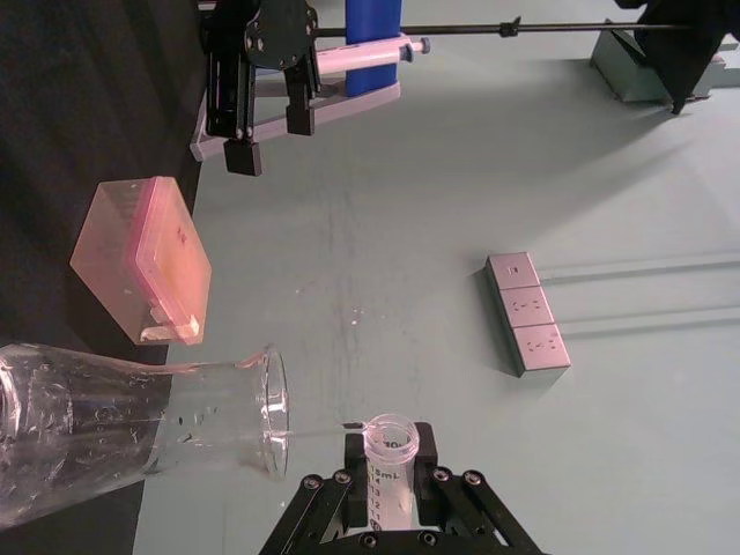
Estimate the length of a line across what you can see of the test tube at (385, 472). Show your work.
Real span: about 1.4 cm
Endpoints: (368, 472), (413, 472)
Span in pixels = 413 - 368 = 45 px
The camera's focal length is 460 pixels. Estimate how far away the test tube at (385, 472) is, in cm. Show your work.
Depth = focal length * real span / span in pixels = 460 * 1.4 / 45 = 14.3 cm
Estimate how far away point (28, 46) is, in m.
0.272
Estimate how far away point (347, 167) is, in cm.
112.8
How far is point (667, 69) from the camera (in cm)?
123.9
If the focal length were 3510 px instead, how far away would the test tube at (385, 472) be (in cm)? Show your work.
Depth = focal length * real span / span in pixels = 3510 * 1.4 / 45 = 109.2 cm
